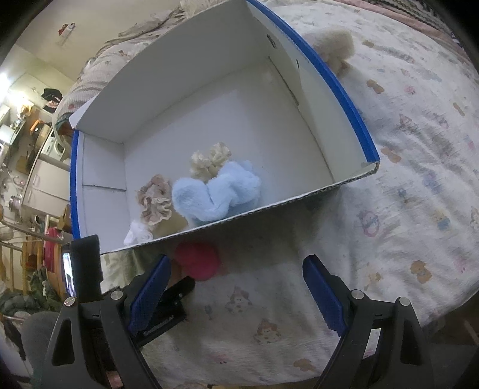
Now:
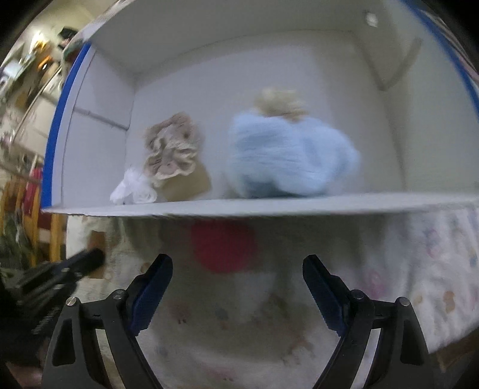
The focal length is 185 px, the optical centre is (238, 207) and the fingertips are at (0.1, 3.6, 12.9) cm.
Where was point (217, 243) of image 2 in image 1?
[194, 259]
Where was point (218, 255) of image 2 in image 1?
[197, 267]
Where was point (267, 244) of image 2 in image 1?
[227, 253]
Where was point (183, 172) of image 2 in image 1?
[164, 218]
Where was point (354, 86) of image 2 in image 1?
[275, 111]
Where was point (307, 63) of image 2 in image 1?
[236, 107]
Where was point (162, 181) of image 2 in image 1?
[153, 226]
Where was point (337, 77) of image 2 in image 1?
[260, 109]
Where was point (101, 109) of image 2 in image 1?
[102, 180]
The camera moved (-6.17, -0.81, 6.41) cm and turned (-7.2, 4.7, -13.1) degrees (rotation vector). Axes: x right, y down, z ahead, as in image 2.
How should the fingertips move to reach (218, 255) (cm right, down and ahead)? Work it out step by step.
Same point in image 1: (197, 267)
Lens distortion: too large to triangulate
Depth by eye ≈ 14.4 cm
Right of the camera ≈ -1.5 cm
Down from the camera ≈ 3.9 cm
Offset = (right, down, depth) - fingertips = (-1.5, 3.9, 14.4) - (0.1, 3.6, 12.9) = (-1.6, 0.3, 1.5) cm
Would closing now pinch that exact spot? maybe
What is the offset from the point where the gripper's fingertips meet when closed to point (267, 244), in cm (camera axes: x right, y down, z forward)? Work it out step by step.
Same point in image 1: (227, 253)
Lens distortion: small
Corrected for the turn = (227, 253) rotated by (7.2, -4.7, 13.1) degrees = (205, 224)
Shift in x = 205 - 267 = -62 px
Pixels from centre = 205 - 238 = -33 px
Depth = (focal length × move right - pixels from centre × move ahead) / shift = (185 × (-6.17) - (-33) × 6.41) / (-62) = (-1141.45 - (-211.53)) / (-62) = -929.92 / (-62) = 15.0 cm
Right of the camera ≈ 2.5 cm
Down from the camera ≈ 3.1 cm
Offset = (right, down, depth) - fingertips = (2.5, 3.1, 15.0) - (0.1, 3.6, 12.9) = (2.4, -0.5, 2.1) cm
Would closing now pinch that exact spot? no
